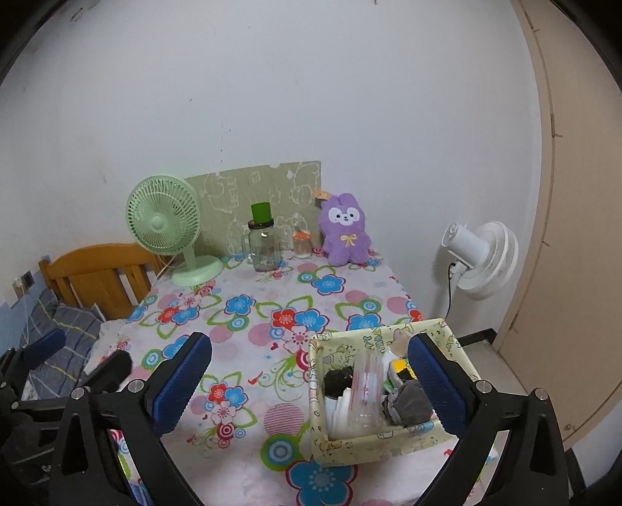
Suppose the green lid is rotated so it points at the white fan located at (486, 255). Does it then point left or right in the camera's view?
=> right
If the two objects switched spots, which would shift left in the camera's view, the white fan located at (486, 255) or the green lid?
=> the white fan
